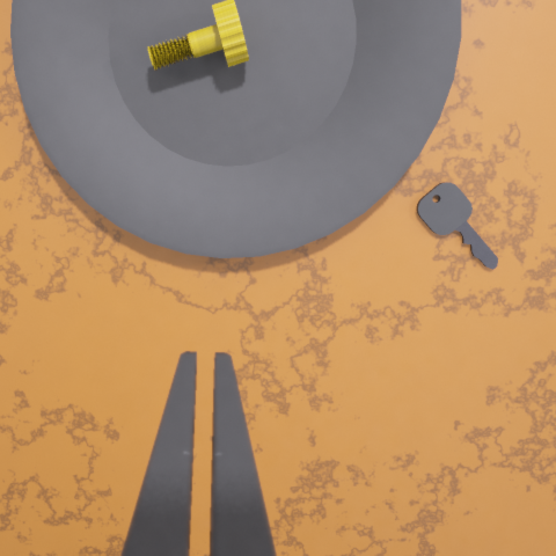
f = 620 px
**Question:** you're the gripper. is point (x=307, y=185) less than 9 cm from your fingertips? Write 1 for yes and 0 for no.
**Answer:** 0

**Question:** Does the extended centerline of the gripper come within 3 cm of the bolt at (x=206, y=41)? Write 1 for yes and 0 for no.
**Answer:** 0

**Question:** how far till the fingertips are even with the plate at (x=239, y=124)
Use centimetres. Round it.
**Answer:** 20 cm.

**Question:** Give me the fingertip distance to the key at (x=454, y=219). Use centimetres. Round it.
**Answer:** 23 cm.

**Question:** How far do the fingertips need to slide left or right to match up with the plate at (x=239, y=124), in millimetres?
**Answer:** My estimate is 12 mm to the right.

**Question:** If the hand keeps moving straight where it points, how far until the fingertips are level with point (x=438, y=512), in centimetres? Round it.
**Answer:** Estimated 6 cm.

